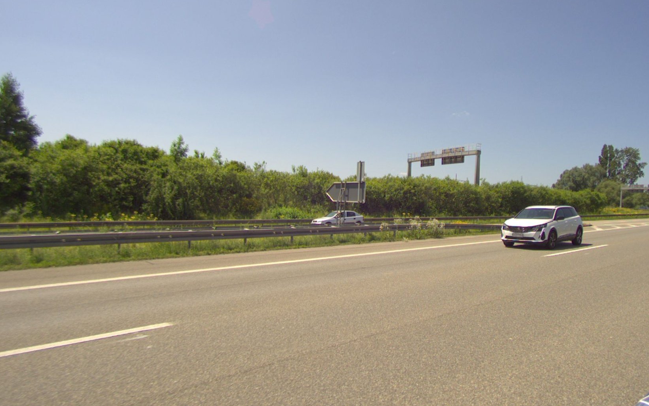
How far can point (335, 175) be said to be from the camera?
142 feet

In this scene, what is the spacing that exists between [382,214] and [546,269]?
31.0 meters

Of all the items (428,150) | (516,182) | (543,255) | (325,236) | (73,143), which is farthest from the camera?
(428,150)

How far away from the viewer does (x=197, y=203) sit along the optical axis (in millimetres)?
32657

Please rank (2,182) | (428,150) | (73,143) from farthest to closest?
(428,150)
(73,143)
(2,182)

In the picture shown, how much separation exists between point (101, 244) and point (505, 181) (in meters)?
50.7

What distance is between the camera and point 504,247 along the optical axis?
48.0 ft

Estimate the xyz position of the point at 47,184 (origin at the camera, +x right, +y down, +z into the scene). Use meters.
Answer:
(-18.93, -1.22, 27.55)

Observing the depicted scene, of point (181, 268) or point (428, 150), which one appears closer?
point (181, 268)

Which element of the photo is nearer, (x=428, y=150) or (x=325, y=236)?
(x=325, y=236)

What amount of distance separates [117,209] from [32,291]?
25.4 m

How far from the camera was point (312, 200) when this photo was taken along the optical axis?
39888 millimetres

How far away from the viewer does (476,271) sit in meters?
9.14

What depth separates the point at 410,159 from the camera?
244 ft

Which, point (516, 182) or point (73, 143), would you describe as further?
point (516, 182)

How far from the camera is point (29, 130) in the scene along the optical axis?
31.1 m

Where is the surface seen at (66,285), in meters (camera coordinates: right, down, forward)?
(-4.76, 1.47, 7.41)

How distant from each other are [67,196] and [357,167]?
2274 cm

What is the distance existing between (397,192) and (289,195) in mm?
11719

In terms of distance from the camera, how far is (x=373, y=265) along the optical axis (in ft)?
32.9

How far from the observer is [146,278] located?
26.9 feet

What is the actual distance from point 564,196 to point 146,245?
202 feet

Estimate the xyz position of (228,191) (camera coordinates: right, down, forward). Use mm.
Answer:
(-8141, -946, 33950)
